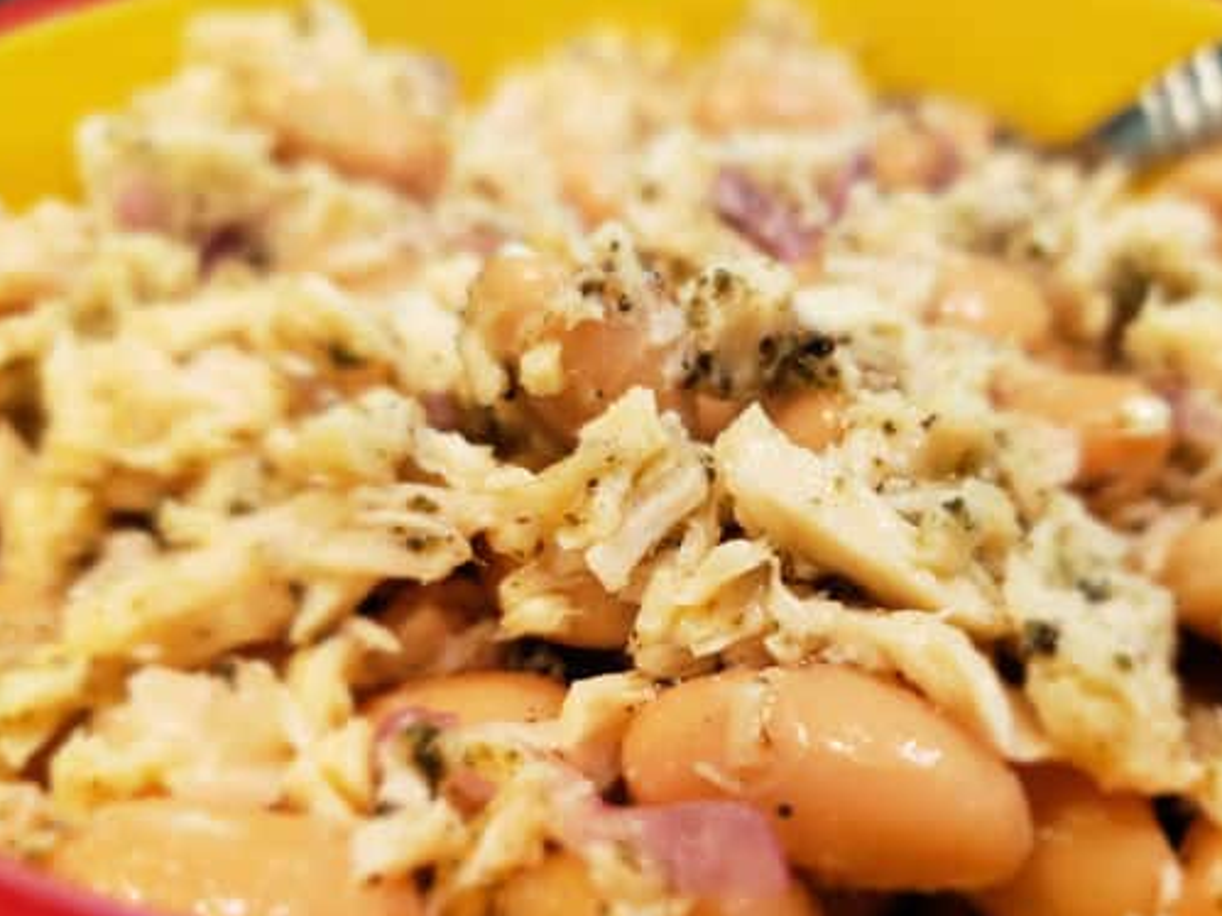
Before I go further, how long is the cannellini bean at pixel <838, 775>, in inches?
Roughly 0.6 in at its longest.
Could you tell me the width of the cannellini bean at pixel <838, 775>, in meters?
Looks like 0.008 m.
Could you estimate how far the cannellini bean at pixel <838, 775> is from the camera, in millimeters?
Roughly 95 mm.
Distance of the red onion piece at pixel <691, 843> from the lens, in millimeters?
About 96 mm from the camera.
